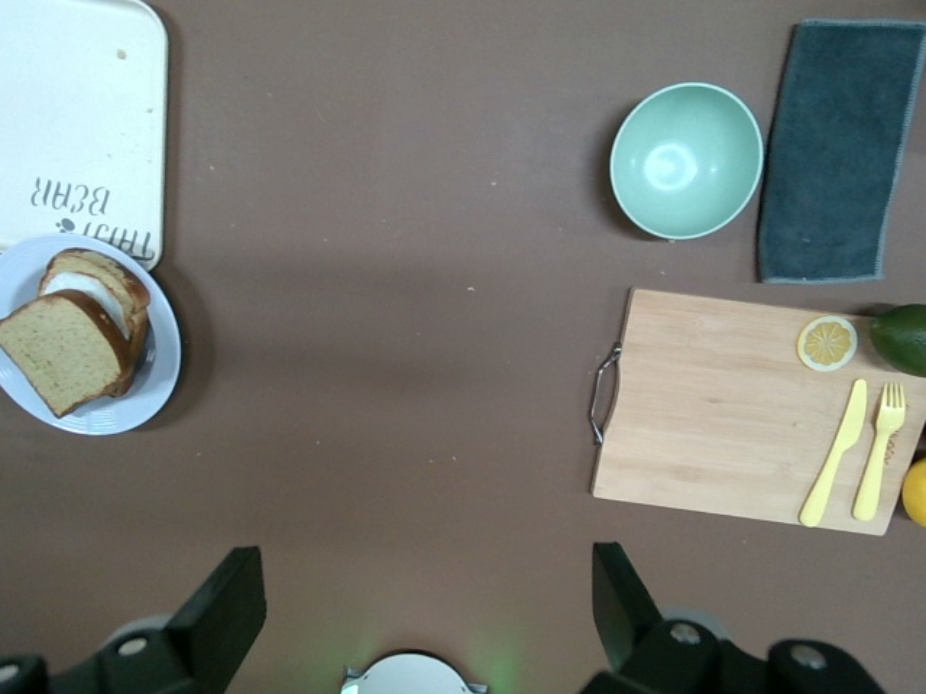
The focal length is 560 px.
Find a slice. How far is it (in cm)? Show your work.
Position in the image: (62, 340)
Opposite edges: (31, 302), (104, 393)
Size in pixels = √((104 − 31)² + (393 − 302)²) = 117 px
Physical size ≈ 10.8 cm
Depth = focal length × physical size ÷ size in pixels = 560 × 10.8 ÷ 117 = 51.7 cm
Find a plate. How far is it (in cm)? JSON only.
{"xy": [107, 415], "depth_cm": 61.0}
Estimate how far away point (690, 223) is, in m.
0.530
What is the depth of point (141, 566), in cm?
69.2
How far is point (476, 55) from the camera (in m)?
0.530
